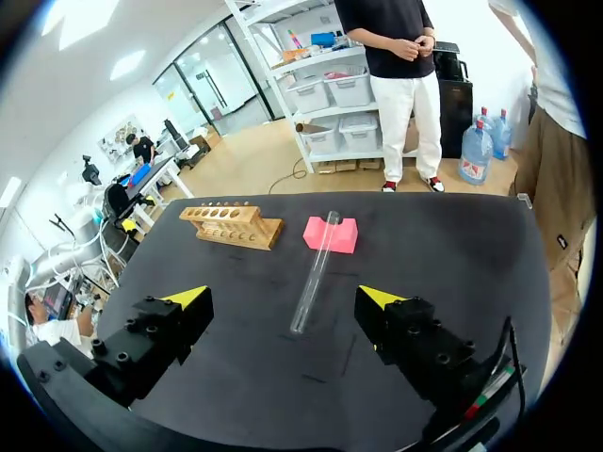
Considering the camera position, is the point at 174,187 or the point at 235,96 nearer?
the point at 174,187

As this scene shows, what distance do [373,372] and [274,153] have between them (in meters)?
2.483

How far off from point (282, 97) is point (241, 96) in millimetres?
2985

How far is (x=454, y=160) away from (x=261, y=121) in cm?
345.3

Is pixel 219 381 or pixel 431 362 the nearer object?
pixel 431 362

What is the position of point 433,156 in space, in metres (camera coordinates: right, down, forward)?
(0.955, -0.415, 1.016)

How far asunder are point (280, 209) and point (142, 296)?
46.2cm

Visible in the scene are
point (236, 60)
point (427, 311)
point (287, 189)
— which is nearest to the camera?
point (427, 311)

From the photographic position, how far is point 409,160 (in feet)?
4.745

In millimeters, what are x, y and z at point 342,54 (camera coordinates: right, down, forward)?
(339, -1059, 912)

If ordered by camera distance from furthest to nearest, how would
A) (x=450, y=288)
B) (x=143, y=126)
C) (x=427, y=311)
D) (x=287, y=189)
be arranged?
1. (x=143, y=126)
2. (x=287, y=189)
3. (x=450, y=288)
4. (x=427, y=311)

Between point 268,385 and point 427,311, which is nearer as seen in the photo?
point 427,311

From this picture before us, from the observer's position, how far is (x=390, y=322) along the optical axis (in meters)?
0.065

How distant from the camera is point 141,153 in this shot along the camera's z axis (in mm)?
2721

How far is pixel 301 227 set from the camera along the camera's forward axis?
1.267 feet

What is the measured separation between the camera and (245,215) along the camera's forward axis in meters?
0.334

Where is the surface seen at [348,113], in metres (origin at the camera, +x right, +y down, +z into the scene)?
(0.499, -0.902, 1.473)

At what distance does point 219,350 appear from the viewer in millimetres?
265

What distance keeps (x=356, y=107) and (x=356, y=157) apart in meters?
0.443

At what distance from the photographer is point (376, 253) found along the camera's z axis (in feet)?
0.952

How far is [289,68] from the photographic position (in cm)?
110.6

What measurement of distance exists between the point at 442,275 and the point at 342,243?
16.8cm

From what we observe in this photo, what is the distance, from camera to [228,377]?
0.748ft
